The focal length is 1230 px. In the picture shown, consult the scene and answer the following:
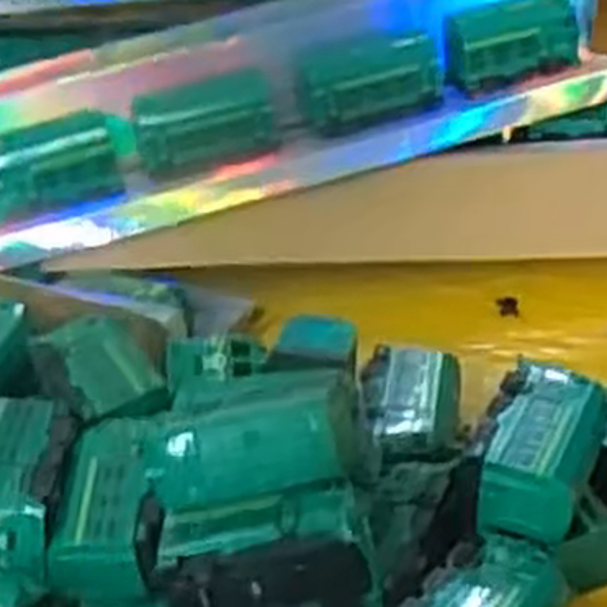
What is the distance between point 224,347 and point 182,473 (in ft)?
0.381

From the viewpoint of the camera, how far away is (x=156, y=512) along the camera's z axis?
1.873 feet

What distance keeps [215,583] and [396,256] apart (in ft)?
1.309

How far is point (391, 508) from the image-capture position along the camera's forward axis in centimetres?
58.8

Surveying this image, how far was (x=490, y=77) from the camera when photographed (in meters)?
0.862

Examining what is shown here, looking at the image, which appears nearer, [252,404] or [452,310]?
[252,404]

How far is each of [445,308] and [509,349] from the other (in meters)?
0.064

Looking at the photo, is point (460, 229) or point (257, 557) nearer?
point (257, 557)

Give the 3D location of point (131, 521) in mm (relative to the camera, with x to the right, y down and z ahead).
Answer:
(-80, 101, 575)

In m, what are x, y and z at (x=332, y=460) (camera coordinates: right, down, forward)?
(0.013, 0.069, 0.542)

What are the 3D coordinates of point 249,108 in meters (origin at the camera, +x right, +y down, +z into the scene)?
(-0.037, -0.135, 0.855)

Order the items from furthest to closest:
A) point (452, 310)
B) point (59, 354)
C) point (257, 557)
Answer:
point (452, 310) > point (59, 354) > point (257, 557)

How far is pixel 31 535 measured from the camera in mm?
563

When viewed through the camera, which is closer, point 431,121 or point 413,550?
point 413,550

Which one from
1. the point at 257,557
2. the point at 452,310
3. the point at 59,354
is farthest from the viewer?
the point at 452,310

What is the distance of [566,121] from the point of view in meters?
0.879

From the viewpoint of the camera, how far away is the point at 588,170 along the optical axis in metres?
0.870

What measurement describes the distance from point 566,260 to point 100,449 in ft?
1.311

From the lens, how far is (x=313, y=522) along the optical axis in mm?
537

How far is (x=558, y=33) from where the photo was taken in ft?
2.822

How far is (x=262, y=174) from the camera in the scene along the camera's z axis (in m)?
0.865

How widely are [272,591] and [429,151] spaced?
43.3 centimetres

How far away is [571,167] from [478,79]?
91mm
